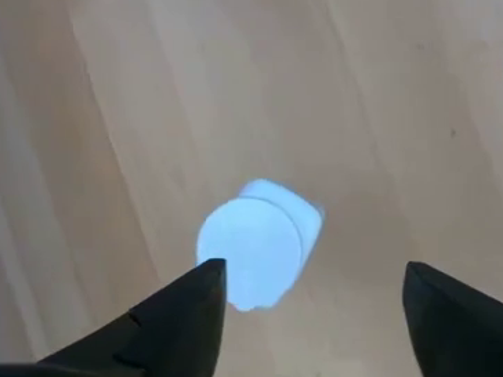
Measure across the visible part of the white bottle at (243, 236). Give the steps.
Actual size ≈ 3.8 cm
Endpoints: (209, 216), (300, 271)
Size in the image = √((300 - 209)² + (271 - 216)²) = 106 px
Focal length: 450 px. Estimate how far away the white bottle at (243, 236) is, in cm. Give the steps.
Distance from the camera = focal length × actual size / size in the image = 450 × 3.8 / 106 = 16.1 cm
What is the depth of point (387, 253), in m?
0.237
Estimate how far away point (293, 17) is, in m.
0.240
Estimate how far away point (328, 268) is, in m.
0.242
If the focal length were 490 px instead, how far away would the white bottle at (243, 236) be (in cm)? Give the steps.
Distance from the camera = focal length × actual size / size in the image = 490 × 3.8 / 106 = 17.6 cm
